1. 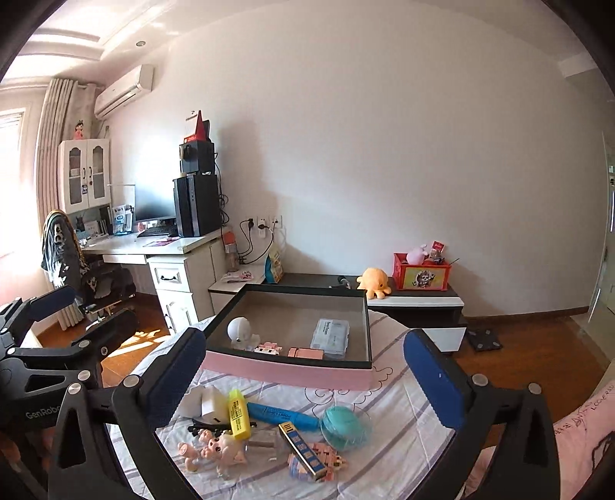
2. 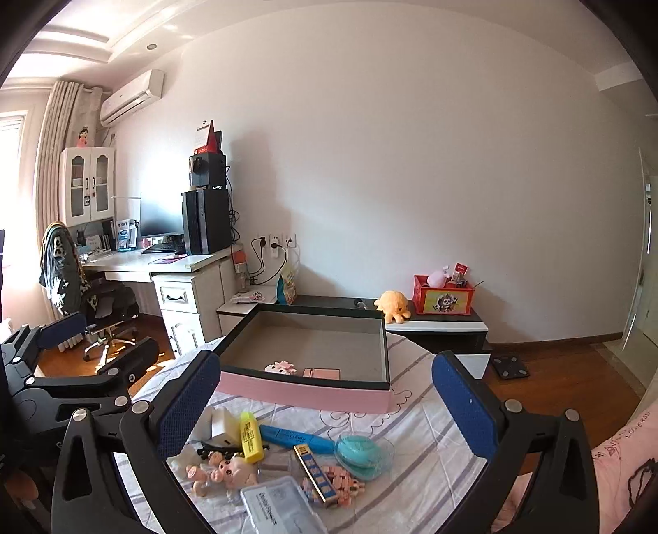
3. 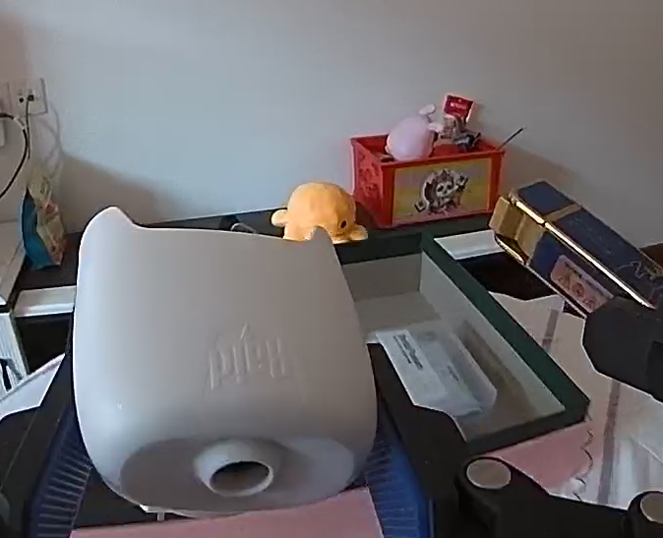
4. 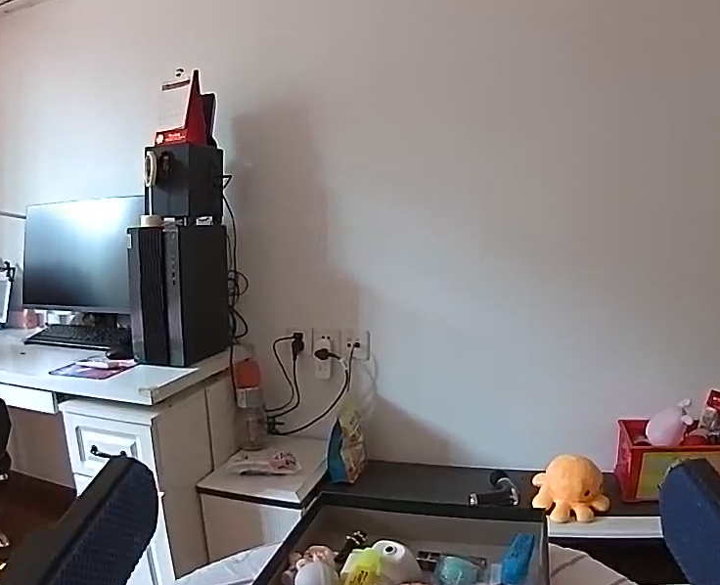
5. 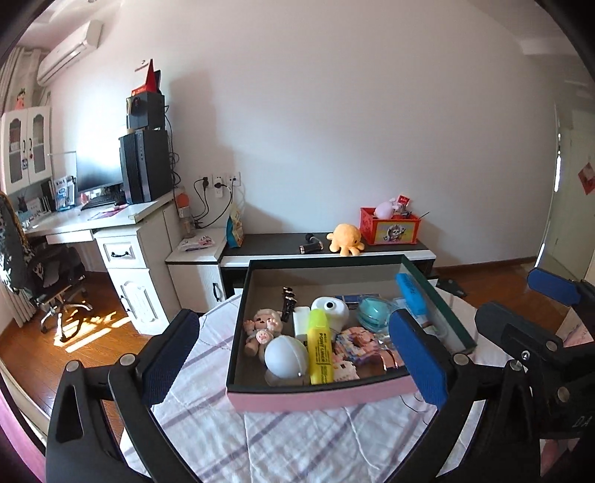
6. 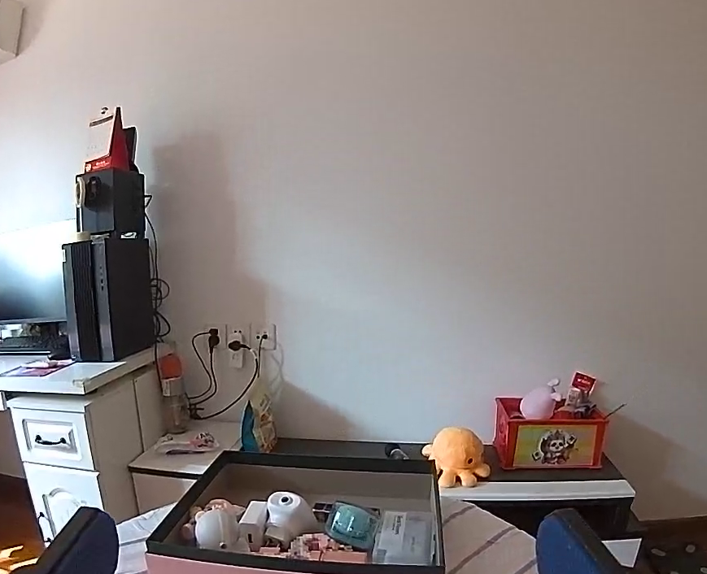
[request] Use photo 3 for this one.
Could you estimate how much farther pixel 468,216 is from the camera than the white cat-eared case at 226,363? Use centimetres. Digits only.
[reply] 138
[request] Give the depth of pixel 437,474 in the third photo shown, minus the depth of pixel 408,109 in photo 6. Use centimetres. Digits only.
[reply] -150
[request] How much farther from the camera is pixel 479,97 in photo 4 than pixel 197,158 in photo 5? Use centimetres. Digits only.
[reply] 41
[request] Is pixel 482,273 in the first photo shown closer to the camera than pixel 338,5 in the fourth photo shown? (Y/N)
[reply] Y
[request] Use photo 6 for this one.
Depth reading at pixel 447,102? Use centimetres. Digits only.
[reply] 158
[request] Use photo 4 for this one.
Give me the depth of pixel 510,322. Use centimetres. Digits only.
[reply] 166
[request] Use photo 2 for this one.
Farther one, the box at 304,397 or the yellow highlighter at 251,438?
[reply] box
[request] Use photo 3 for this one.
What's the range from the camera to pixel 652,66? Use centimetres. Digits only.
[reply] 173
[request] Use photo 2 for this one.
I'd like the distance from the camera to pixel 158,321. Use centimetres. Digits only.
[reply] 200
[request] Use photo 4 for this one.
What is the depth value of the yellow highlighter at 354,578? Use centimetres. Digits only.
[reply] 55
